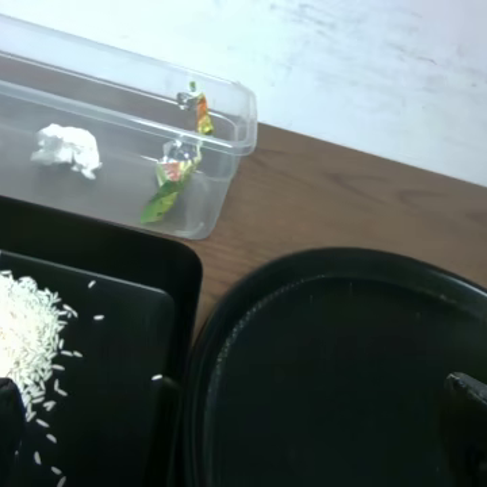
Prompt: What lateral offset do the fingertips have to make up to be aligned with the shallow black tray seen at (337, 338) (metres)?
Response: right 0.080 metres

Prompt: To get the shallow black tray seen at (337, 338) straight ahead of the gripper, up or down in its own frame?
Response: down

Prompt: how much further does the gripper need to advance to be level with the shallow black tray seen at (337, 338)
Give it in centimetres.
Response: around 19.4 centimetres

